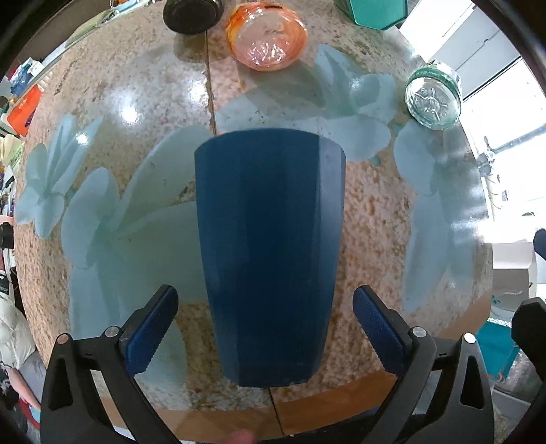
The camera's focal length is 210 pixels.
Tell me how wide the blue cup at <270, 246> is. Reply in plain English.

A gripper closing on the blue cup at <270, 246> needs an opening of about 57 mm.

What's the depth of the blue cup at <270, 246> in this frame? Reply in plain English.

From the viewpoint of this photo, the blue cup at <270, 246> is 74 mm away.

